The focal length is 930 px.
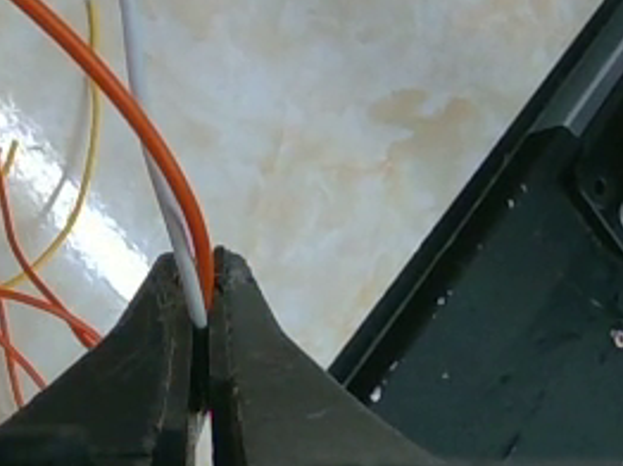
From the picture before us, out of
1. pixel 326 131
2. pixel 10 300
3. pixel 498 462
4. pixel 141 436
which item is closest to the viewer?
pixel 498 462

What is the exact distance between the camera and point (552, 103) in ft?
1.351

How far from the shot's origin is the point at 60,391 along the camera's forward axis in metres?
0.090

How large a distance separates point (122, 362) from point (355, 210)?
25.1cm

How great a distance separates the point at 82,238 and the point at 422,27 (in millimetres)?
166

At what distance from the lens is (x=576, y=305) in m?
0.402

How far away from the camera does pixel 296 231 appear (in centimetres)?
32.9

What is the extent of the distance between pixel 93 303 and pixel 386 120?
5.35 inches

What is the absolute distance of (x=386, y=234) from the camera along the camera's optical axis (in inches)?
13.87

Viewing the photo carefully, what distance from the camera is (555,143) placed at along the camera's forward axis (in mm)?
405

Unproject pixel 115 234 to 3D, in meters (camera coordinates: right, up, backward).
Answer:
(-0.062, 0.000, -0.288)

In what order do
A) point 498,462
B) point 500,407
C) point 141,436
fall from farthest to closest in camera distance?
point 500,407 > point 141,436 > point 498,462

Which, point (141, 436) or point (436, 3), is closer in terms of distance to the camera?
point (141, 436)

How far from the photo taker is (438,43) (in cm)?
37.4

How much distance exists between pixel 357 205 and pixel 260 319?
0.234 metres

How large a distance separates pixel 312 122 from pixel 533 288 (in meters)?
0.121

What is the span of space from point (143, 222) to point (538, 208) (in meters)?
0.179

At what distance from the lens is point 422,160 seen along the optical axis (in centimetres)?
36.5

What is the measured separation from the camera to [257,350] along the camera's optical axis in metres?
0.103

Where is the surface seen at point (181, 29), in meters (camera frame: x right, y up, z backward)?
(-0.044, 0.068, -0.306)

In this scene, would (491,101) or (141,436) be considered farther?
(491,101)

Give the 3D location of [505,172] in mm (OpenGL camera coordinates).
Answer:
(79, 26, -395)
